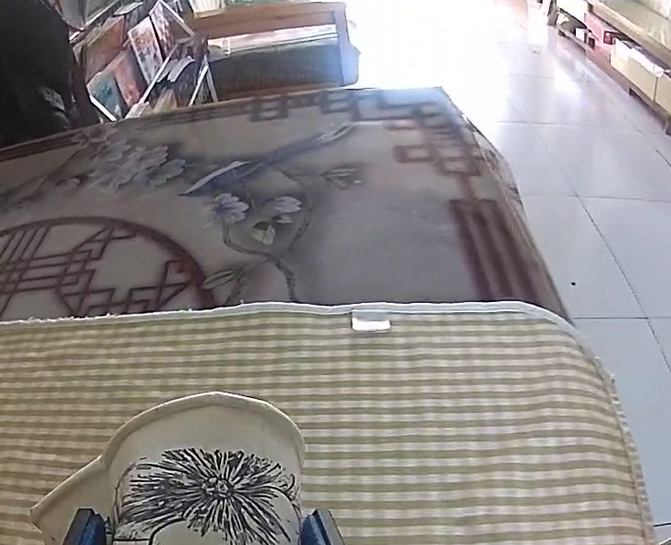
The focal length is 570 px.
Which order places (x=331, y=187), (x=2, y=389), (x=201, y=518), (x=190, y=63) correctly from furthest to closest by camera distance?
(x=190, y=63)
(x=331, y=187)
(x=2, y=389)
(x=201, y=518)

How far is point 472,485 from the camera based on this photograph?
27.8 cm

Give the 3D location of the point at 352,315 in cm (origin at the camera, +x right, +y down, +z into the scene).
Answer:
(1.1, 2.8, 37.7)

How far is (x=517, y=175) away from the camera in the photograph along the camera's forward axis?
6.545ft

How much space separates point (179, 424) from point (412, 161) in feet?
1.540

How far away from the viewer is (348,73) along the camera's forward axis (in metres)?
2.027

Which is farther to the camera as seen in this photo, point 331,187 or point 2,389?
point 331,187

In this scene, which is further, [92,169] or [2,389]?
[92,169]

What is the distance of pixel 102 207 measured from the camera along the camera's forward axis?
529 millimetres

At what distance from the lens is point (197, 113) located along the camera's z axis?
69.2 centimetres

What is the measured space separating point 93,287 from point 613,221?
177.8 cm

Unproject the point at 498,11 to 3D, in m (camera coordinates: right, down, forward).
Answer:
(1.322, -2.009, 3.913)

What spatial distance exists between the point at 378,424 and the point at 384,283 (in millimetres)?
124

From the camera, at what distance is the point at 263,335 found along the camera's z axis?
370mm

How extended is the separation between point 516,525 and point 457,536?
0.032 meters

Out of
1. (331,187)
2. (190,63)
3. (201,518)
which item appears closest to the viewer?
(201,518)

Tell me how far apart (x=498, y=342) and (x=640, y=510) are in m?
0.139

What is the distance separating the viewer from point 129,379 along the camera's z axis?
0.349m

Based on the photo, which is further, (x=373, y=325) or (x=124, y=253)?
(x=124, y=253)

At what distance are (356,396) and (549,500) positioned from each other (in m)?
0.127

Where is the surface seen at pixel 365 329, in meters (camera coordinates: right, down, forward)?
(0.019, 0.036, 0.366)

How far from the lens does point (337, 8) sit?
1890mm

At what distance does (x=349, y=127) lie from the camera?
24.24 inches
